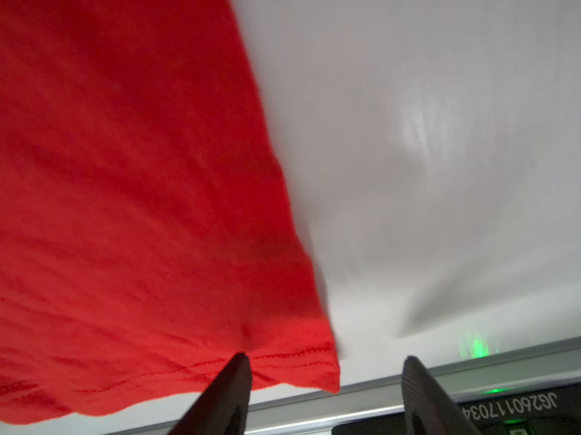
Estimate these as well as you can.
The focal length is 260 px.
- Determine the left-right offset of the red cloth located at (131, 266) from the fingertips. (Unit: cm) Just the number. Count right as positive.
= -5.9
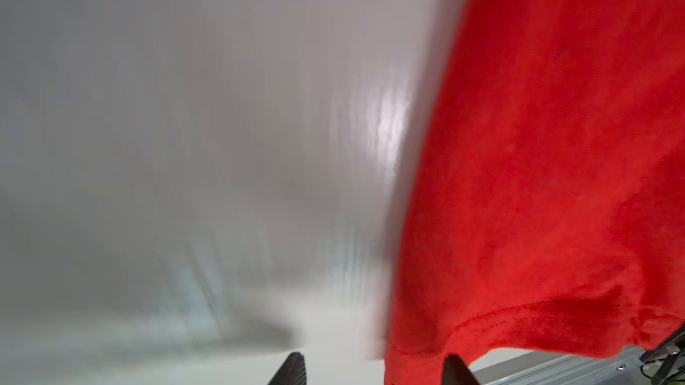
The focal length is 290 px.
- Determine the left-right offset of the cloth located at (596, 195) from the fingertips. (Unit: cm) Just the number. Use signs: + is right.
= +7.0
